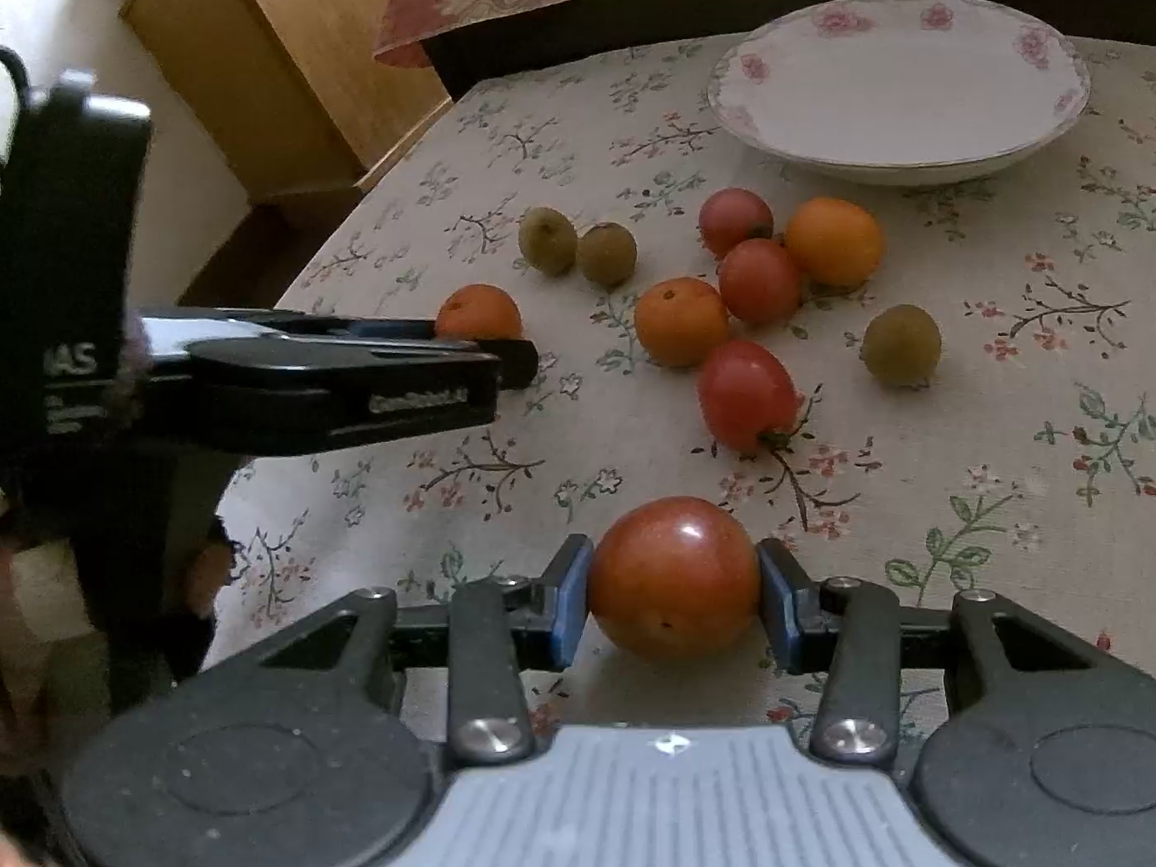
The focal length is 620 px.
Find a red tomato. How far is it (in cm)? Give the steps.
Pixel: (746, 390)
Edge pixels: (704, 420), (784, 368)
Span in the image = sqrt((784 - 704)**2 + (420 - 368)**2) = 95 px
Actual span ~ 2.8 cm
Depth = focal length * actual span / span in the image = 620 * 2.8 / 95 = 18.3 cm
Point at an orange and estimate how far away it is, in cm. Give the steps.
Pixel: (681, 319)
Edge pixels: (637, 333), (727, 312)
Span in the image = sqrt((727 - 637)**2 + (333 - 312)**2) = 92 px
Actual span ~ 3.1 cm
Depth = focal length * actual span / span in the image = 620 * 3.1 / 92 = 20.9 cm
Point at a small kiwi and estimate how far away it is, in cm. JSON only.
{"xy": [903, 342], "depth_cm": 17.2}
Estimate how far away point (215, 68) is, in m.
0.669
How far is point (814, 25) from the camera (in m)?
0.294
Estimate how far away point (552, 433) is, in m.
0.220
